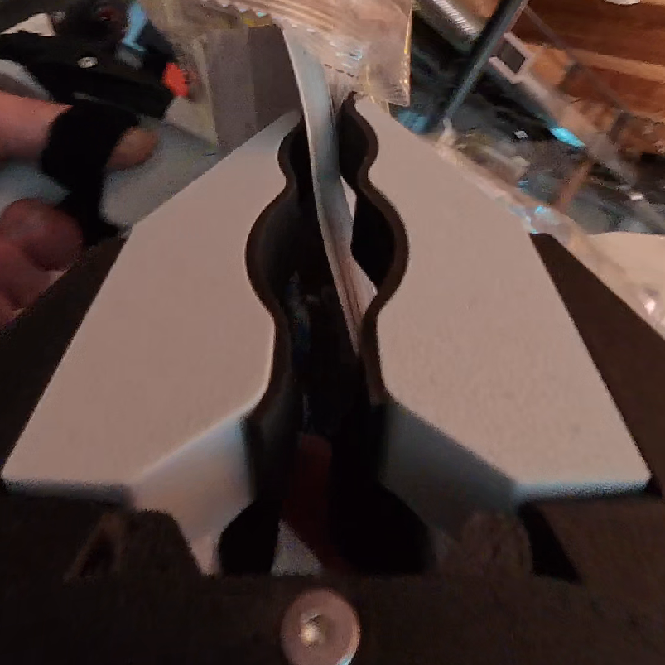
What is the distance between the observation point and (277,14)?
0.125m

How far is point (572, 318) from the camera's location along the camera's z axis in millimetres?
84

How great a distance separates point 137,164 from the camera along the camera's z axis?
0.253 metres

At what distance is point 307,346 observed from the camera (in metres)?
0.150

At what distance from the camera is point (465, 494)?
0.241 ft

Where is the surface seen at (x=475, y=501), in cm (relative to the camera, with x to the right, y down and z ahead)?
(1.4, 1.5, 7.2)

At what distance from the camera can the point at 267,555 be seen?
0.190 m

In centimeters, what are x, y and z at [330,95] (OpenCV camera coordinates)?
(0.0, -4.8, 12.7)

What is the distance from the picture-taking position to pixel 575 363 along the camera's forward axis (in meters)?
0.079

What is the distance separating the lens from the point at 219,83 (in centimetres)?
13.6

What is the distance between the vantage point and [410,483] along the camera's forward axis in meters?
0.079

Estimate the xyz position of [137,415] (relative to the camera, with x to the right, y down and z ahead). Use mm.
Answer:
(-20, 7, 73)
